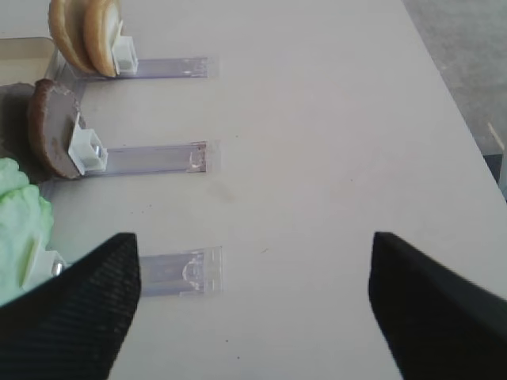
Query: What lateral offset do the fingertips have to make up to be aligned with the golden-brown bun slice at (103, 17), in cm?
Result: Left 13.3 centimeters
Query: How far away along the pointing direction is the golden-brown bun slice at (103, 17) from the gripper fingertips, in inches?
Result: 10.7 inches
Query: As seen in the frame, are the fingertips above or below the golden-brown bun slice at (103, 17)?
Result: Below
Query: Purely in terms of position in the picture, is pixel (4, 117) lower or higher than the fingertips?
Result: Higher
